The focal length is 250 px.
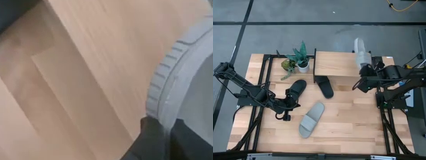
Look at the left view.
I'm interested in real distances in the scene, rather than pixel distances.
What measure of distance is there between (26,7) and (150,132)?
1.085 feet

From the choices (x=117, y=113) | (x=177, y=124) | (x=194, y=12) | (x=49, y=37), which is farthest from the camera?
(x=49, y=37)

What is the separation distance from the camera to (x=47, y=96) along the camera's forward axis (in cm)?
37.5

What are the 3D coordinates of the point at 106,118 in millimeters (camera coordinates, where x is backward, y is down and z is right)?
(-394, 60, 2)

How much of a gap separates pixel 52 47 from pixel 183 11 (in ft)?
0.663

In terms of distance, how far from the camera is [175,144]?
0.270ft

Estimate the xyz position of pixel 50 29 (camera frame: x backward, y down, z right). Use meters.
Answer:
(-0.404, -0.076, -0.083)

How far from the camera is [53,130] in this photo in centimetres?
36.5

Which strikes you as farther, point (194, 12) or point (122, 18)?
point (194, 12)

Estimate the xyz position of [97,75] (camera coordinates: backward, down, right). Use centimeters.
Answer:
(-24.7, -0.4, -0.8)

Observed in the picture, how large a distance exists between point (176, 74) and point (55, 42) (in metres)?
0.323

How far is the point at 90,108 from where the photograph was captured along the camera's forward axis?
1.279ft

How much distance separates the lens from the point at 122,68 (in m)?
0.259

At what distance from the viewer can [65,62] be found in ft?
1.304

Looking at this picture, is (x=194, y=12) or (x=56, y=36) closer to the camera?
(x=194, y=12)

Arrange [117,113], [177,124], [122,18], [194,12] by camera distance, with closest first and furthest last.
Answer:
1. [177,124]
2. [117,113]
3. [122,18]
4. [194,12]

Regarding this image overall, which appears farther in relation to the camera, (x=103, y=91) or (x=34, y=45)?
(x=34, y=45)

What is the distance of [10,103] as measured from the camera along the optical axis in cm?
35.8

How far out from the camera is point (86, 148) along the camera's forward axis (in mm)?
372

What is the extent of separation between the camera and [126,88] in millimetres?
254

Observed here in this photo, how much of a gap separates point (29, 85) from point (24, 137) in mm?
72

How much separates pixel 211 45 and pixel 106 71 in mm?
155

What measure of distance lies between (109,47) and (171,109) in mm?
171
